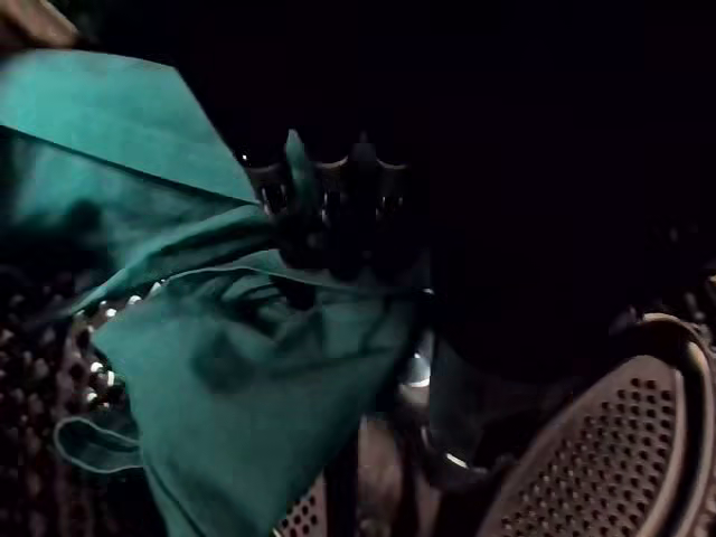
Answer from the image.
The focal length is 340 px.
### What's the 3D distance the surface at <165, 317> to the surface at <234, 220>, in cm? No need to be exact. Write numbers in words.
five centimetres

### Where along the depth axis is the surface at <351, 416>, counting from the camera, in cm? No need to be exact. Write numbers in words.
thirteen centimetres

### Which object, the surface at <395, 180> or the surface at <352, 328>, has more distance to the camera?
the surface at <352, 328>

### Can you tell how far the surface at <165, 317> is from the camera, in cm? No need to be exact. Write numbers in words.
fifteen centimetres

### The surface at <234, 220> vs the surface at <332, 340>: how much deeper into the scene is the first, in cm? No need to be exact. Write numbers in words.
two centimetres

### From this vantage point, how far off is the surface at <215, 244>, in cm? No need to be exact. Write numbers in words.
sixteen centimetres

